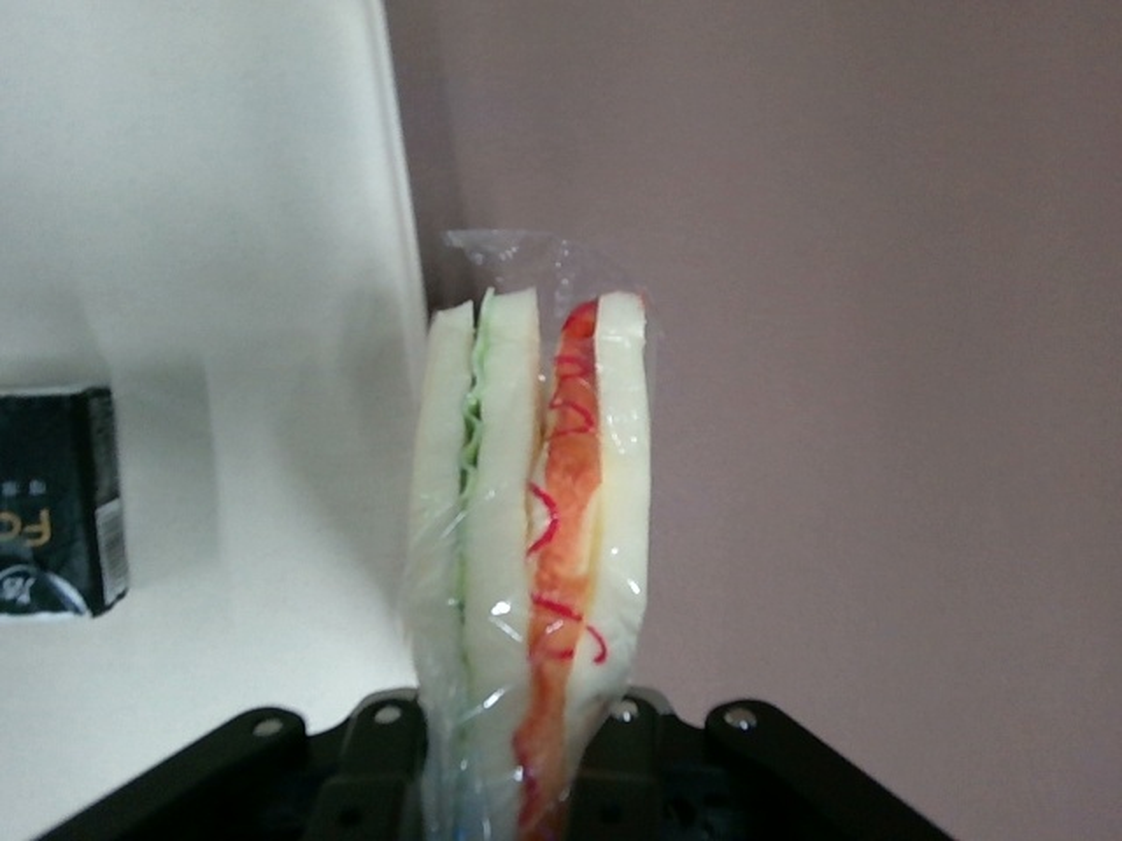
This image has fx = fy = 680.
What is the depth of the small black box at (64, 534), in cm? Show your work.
Physical size: about 7.2 cm
Opposite edges: (64, 388), (64, 615)
Apparent size = 615 - 388 = 227 px
Depth = focal length * physical size / apparent size = 680 * 7.2 / 227 = 21.6 cm
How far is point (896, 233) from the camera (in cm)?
30.1
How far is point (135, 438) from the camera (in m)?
0.236
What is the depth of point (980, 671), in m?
0.339
